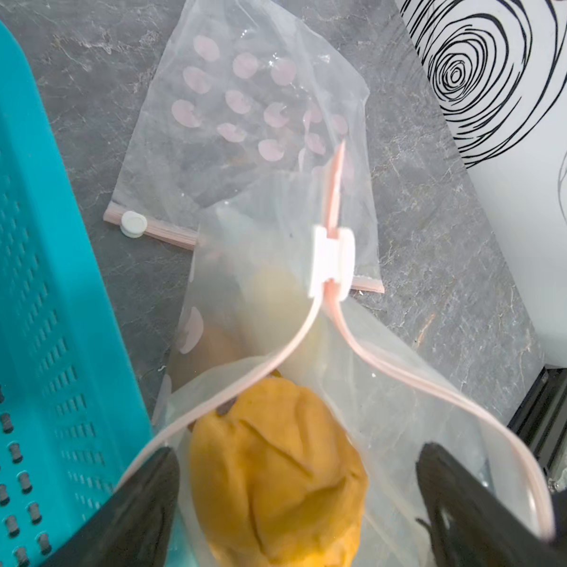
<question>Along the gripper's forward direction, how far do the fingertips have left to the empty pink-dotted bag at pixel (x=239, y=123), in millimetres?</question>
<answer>Around 267 millimetres forward.</answer>
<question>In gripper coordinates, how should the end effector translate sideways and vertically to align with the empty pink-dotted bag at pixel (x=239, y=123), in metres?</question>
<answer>The gripper should go 0.053 metres left and 0.081 metres up.</answer>
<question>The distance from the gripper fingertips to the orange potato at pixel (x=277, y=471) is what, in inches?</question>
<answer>It measures 0.5 inches.</answer>
